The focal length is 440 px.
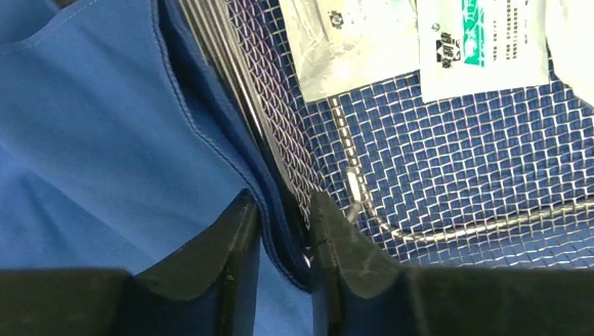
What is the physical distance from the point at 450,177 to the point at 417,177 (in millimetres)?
15

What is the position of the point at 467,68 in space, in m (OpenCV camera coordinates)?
(0.068, -0.040, 0.175)

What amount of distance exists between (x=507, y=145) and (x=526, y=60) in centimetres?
3.9

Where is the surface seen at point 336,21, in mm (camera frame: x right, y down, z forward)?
(15, -58, 171)

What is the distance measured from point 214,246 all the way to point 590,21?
160 millimetres

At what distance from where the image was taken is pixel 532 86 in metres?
0.181

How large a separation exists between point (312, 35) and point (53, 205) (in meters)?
0.148

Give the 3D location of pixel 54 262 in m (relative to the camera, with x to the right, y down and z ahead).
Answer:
(-0.121, 0.047, 0.220)

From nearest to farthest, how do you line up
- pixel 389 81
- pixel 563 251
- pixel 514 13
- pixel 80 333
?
1. pixel 80 333
2. pixel 514 13
3. pixel 389 81
4. pixel 563 251

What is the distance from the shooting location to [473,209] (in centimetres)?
21.2

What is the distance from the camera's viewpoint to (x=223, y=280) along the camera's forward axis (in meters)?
0.075

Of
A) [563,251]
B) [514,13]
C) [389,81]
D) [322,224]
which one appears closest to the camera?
[322,224]

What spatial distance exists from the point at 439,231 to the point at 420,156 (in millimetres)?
43

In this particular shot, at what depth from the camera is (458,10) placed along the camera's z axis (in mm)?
165

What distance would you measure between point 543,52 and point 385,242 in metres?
0.110

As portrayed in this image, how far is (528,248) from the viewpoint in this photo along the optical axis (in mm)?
215

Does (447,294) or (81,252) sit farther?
(81,252)

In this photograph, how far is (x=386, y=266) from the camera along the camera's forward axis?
3.33 inches

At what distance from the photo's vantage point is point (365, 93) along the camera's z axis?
0.192 meters

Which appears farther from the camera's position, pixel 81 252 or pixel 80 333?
pixel 81 252

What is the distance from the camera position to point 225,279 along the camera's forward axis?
0.076 m

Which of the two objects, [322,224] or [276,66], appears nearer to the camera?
[322,224]

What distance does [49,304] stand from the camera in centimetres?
3.3
